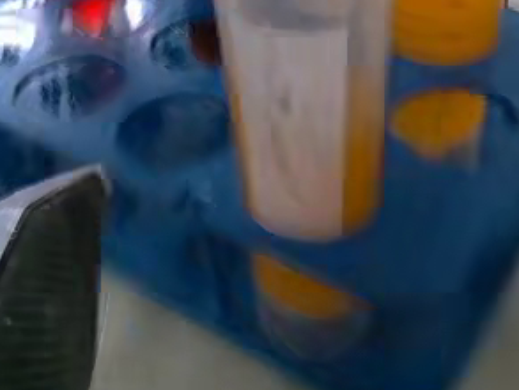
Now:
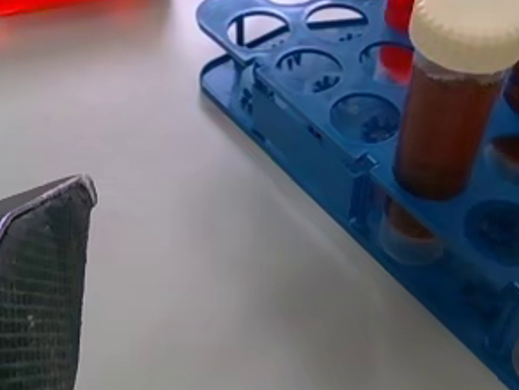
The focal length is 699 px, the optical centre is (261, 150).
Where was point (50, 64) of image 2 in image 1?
out of view
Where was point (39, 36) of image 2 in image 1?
out of view
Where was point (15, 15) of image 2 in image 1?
out of view
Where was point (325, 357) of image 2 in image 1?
out of view
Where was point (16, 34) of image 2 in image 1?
out of view
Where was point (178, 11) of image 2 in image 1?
out of view
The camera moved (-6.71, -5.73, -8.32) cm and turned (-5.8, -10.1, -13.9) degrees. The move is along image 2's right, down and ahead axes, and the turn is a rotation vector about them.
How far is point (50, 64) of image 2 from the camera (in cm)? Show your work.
In image 1: out of view, so can't triangulate
Depth by eye ≈ 36.1 cm
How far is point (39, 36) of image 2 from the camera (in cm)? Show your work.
In image 1: out of view, so can't triangulate
Depth by eye ≈ 37.7 cm
